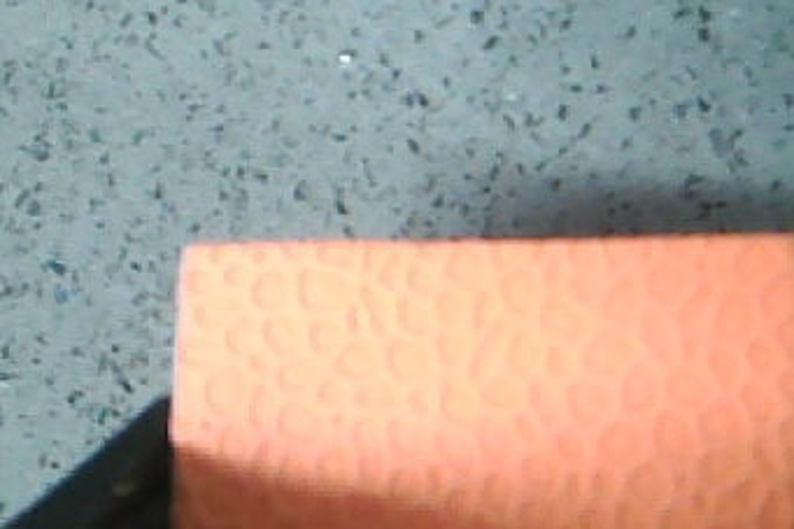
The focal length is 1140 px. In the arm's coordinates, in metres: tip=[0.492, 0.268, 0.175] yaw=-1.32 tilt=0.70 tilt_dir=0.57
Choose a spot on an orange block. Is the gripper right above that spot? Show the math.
Orange block: pixel (494, 483)
Where the gripper would land: (524, 467)
Offset right in the image: about 0.005 m (measured in the arm's xy plane; from this camera angle, the point appears left of the landing spot)
Offset up in the image: about -0.002 m
Image right, in the arm's axes = (cos(yaw), sin(yaw)) = (cos(-1.32), sin(-1.32)) = (0.248, -0.969)
Image up, in the arm's axes = (-sin(yaw), cos(yaw)) = (0.969, 0.248)
Move = offset right * image right + offset up * image up = 0.005 * (0.248, -0.969) + (-0.002) * (0.969, 0.248) = (-0.001, -0.005) m
Target = tip + move = (0.492, 0.268) + (-0.001, -0.005) = (0.491, 0.263) m
Length of the move = sqrt((-0.001)^2 + (-0.005)^2) = 0.005 m
Lined up (within 0.02 m)? 0.005 < 0.02, so yes
